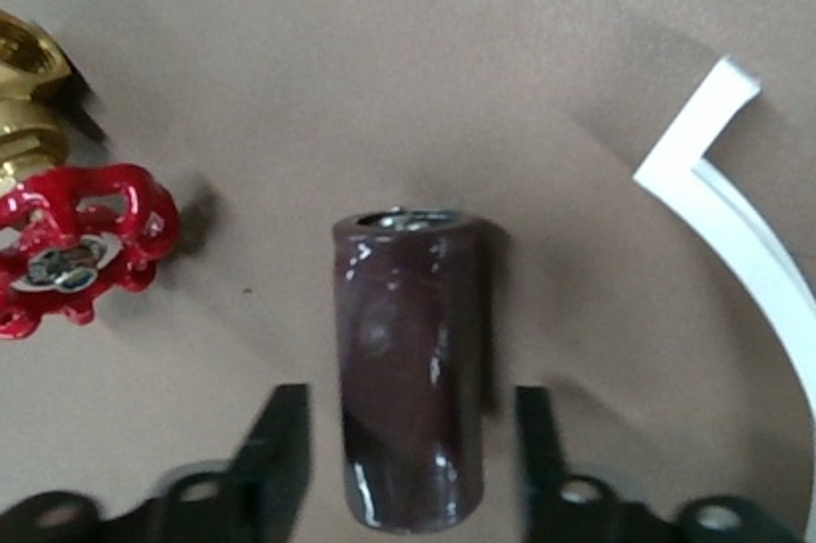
**If a divider were set up midway between the dark brown capacitor at (x=407, y=265) and the white curved clip at (x=677, y=174), which compartment would the dark brown capacitor at (x=407, y=265) end up in, from the camera's view: left or right?
[A] right
[B] left**
[B]

**To crop this photo so the white curved clip at (x=677, y=174) is cut out but the dark brown capacitor at (x=407, y=265) stays in, which side should be trimmed: right or left?
[A] right
[B] left**
[A]

**Reading the photo as a north-up map, which of the white curved clip at (x=677, y=174) or the dark brown capacitor at (x=407, y=265) would you reach first when walking in from its northern edge?
[A] the white curved clip
[B] the dark brown capacitor**
[A]

